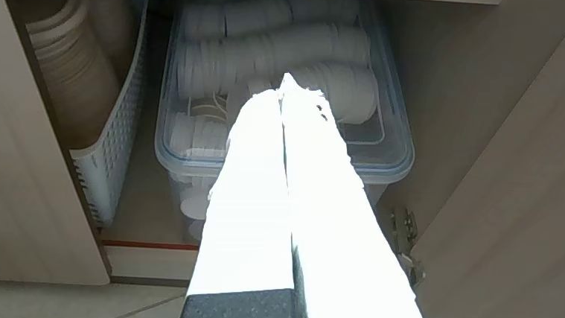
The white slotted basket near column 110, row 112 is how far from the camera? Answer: 24.2 in.
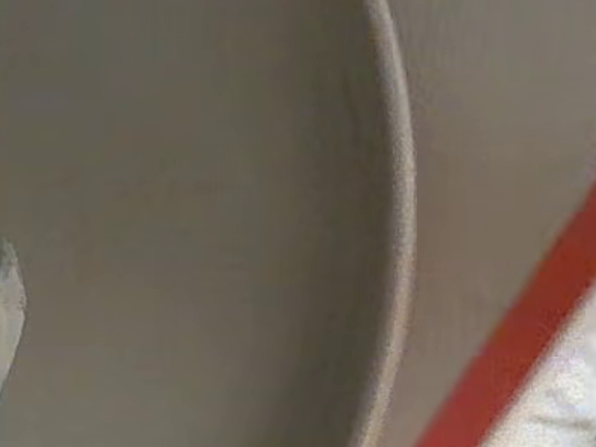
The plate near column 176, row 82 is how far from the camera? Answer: 7.6 in.
